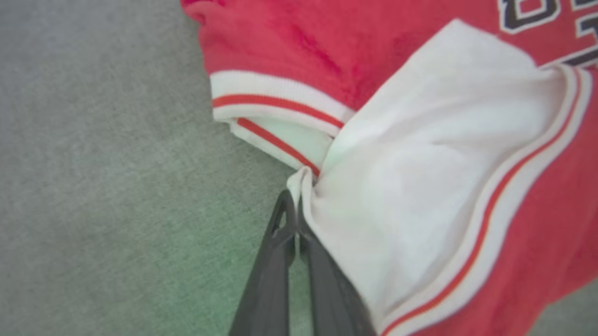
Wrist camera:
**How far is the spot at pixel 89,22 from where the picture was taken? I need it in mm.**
128 millimeters

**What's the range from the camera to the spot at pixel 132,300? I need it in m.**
0.116 meters

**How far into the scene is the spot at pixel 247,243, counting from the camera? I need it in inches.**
4.4 inches

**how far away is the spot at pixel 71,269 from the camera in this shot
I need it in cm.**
11.6 centimeters

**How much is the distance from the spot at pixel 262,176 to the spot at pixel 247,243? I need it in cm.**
3.4 centimeters

